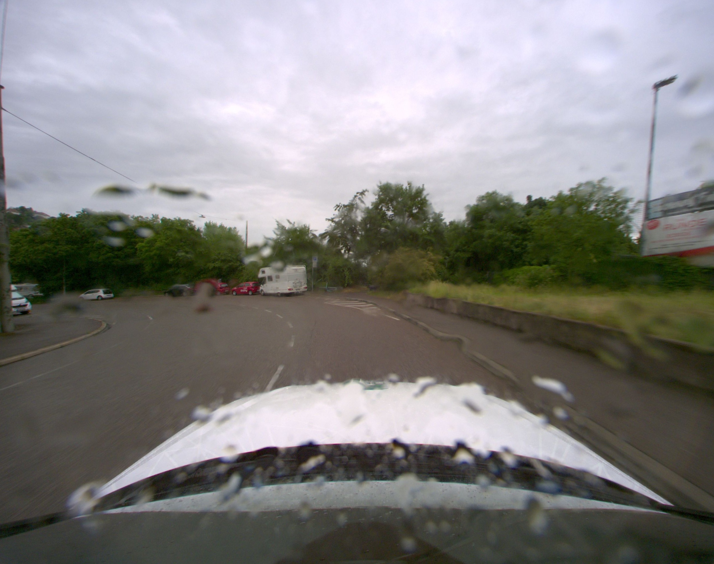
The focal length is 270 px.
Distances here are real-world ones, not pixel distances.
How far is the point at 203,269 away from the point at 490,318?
1623 inches

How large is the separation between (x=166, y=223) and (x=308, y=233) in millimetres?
21990

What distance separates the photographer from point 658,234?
12957 millimetres

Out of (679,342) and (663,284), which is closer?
(679,342)

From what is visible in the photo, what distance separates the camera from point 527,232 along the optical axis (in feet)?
72.6

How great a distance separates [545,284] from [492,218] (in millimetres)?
13074

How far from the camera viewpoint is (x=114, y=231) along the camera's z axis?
39.2m

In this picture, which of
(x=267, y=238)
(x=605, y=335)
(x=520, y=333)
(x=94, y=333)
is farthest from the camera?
(x=267, y=238)

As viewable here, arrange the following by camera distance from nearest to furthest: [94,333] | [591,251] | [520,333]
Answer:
1. [520,333]
2. [94,333]
3. [591,251]

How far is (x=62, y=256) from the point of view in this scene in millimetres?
35525

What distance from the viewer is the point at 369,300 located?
17023 mm

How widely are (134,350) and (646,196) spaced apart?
2592cm

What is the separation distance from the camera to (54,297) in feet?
144

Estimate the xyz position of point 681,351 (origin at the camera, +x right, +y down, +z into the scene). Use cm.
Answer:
(398, 88, 334)

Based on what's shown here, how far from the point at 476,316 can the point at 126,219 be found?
53152 millimetres

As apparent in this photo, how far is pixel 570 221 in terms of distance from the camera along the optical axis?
14.5 meters

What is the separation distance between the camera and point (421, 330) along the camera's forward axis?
7.61 metres

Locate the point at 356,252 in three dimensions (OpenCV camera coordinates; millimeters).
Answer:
(-702, -3166, 30891)

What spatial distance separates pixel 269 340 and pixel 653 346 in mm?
7759

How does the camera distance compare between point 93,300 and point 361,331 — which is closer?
point 361,331

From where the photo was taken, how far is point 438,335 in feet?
22.1

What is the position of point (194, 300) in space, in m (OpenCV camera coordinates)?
(-18.15, 2.10, 28.97)

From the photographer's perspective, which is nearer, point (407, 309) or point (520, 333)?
point (520, 333)
